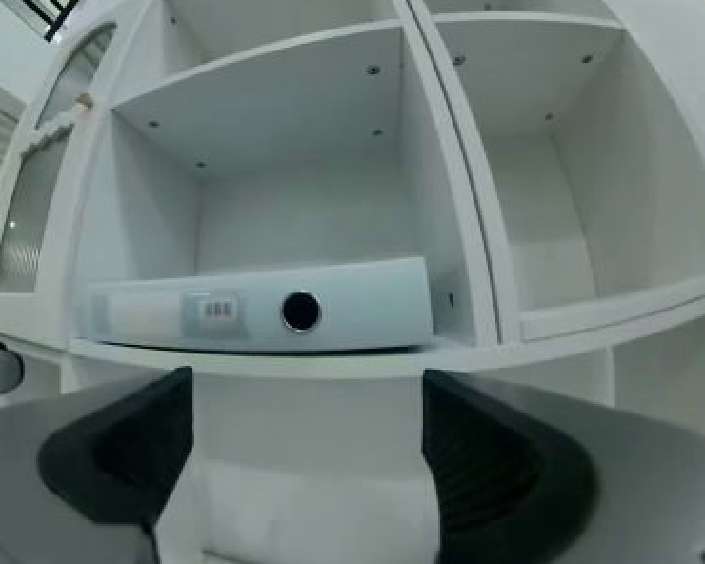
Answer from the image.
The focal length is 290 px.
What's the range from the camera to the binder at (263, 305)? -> 19.9 cm
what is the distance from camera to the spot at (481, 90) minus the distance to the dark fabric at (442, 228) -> I can't see the dark fabric here.
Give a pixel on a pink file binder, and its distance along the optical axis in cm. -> I don't see any pink file binder in this image.
